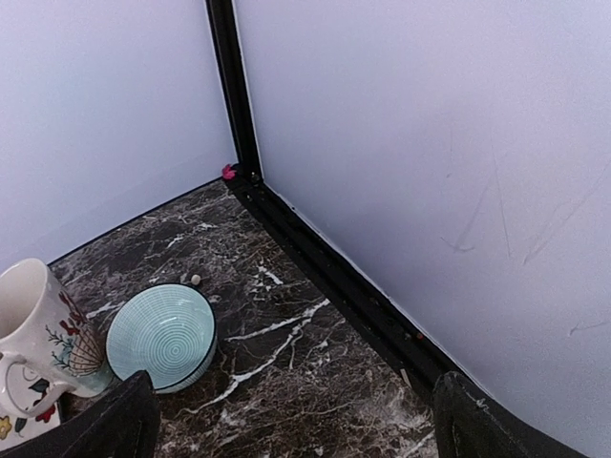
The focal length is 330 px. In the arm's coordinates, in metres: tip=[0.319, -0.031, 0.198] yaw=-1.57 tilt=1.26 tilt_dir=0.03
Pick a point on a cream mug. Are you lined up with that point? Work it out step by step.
Cream mug: at (48, 336)
Spot straight below the gripper: below the picture
Gap right in the picture ≈ -0.213 m
Gap up in the picture ≈ 0.057 m
Picture right, in the arm's axes = (cos(yaw), sin(yaw)) = (cos(-1.57), sin(-1.57)) = (0.001, -1.000)
Picture up, in the arm's axes = (-sin(yaw), cos(yaw)) = (1.000, 0.001)
Move = gap right × picture right + gap up × picture up = -0.213 × (0.001, -1.000) + 0.057 × (1.000, 0.001) = (0.057, 0.213) m
Goal = tip + move = (0.319, -0.031) + (0.057, 0.213) = (0.376, 0.182) m
Length of the move = √(0.057² + 0.213²) = 0.220 m
Lined up (within 0.02 m)? 0.220 ≥ 0.02, so no
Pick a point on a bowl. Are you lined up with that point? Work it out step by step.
Bowl: at (162, 334)
Spot straight below the gripper: below the picture
Gap right in the picture ≈ -0.151 m
Gap up in the picture ≈ 0.112 m
Picture right, in the arm's axes = (cos(yaw), sin(yaw)) = (cos(-1.57), sin(-1.57)) = (0.001, -1.000)
Picture up, in the arm's axes = (-sin(yaw), cos(yaw)) = (1.000, 0.001)
Move = gap right × picture right + gap up × picture up = -0.151 × (0.001, -1.000) + 0.112 × (1.000, 0.001) = (0.112, 0.151) m
Goal = tip + move = (0.319, -0.031) + (0.112, 0.151) = (0.431, 0.120) m
Length of the move = √(0.112² + 0.151²) = 0.188 m
Lined up (within 0.02 m)? 0.188 ≥ 0.02, so no
